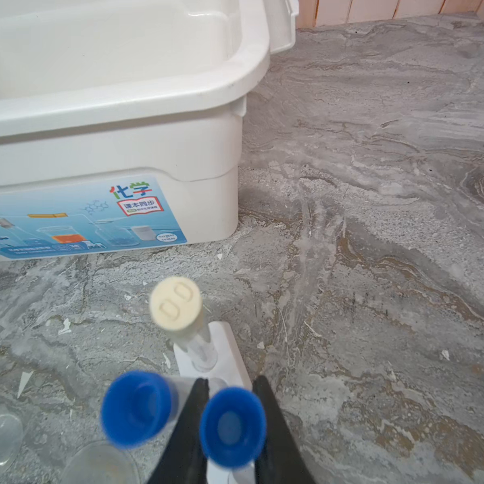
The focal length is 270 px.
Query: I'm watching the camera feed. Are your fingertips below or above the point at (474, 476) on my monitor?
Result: The fingertips appear above the point at (474, 476) in the photo.
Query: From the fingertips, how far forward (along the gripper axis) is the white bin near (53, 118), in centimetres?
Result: Around 6.5cm to go.
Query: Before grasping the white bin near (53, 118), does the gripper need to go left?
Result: yep
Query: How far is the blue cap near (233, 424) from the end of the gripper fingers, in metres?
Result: I'd put it at 0.027m.
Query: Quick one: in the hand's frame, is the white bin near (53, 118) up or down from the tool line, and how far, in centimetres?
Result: Shift 7.8cm up.
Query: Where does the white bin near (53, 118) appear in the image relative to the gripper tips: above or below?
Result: The white bin near (53, 118) appears above the gripper tips in the image.
